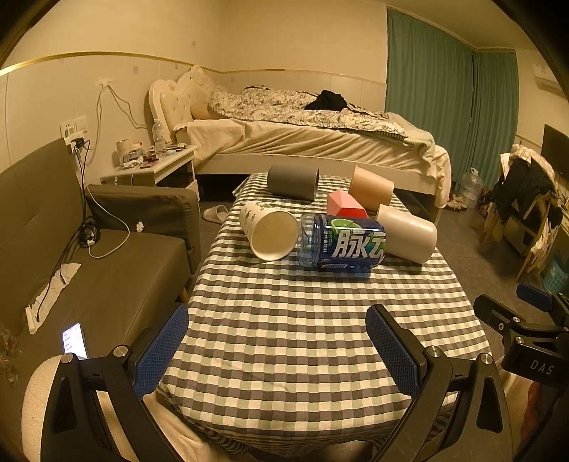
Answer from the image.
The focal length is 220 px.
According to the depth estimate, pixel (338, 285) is 0.265 m from the camera.
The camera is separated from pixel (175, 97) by 1.181 m.
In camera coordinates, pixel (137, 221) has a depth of 0.698 m.
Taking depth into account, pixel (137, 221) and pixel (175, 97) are 1.095 m apart.
